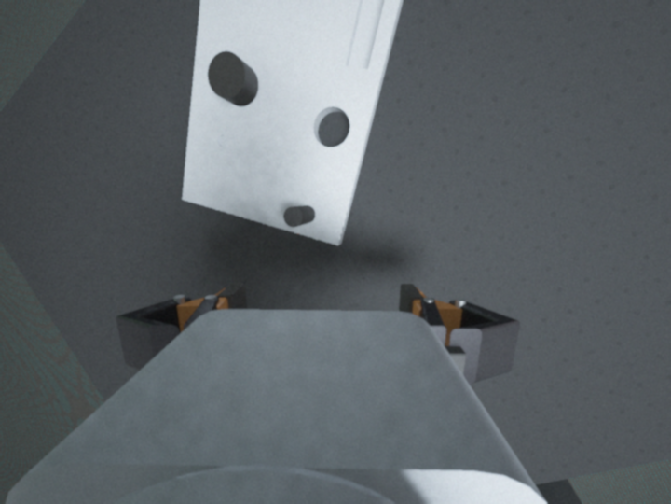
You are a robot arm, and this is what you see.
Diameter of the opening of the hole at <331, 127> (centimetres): 3.0
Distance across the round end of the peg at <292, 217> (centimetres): 1.5
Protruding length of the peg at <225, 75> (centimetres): 2.0
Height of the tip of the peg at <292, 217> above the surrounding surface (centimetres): 3.2
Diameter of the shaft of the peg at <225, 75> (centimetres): 3.2
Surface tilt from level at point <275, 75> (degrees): 0
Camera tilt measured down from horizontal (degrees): 72
